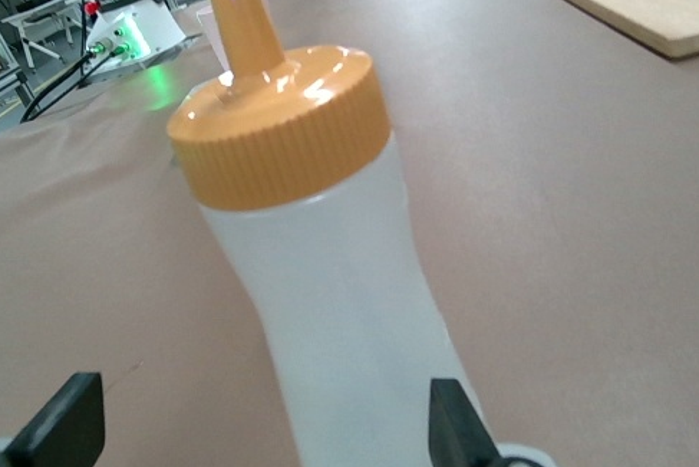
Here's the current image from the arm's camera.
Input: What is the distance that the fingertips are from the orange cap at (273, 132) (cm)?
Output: 8.7
